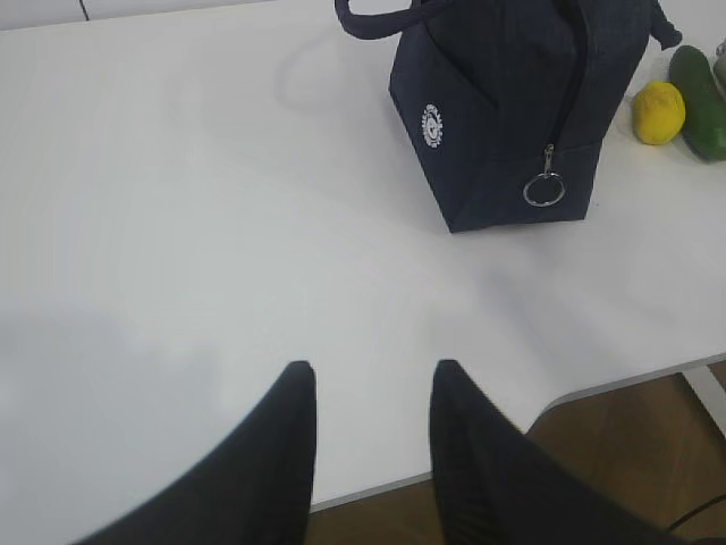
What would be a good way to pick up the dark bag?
Grasp it by its fabric strap and lift gently, keeping it upright in case there is something inside.
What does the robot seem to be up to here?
Possibly packing or unpacking groceries
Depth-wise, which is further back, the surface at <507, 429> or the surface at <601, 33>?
surface at <601, 33>
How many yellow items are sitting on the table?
There is one yellow item on the table.
